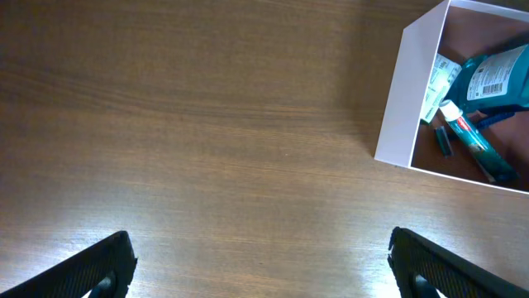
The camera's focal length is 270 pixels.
The toothpaste tube @ (x=500, y=173): nearer than 1 metre to the end effector's fingertips?
Options: No | Yes
Yes
Do we move right or left to line up with the blue bottle @ (x=489, y=89)?
Options: left | right
right
How far ahead of your fingertips is the blue bottle @ (x=489, y=89), counting only the way the gripper faces?
Options: 0.239 metres | 0.111 metres | 0.352 metres | 0.163 metres
0.239 metres
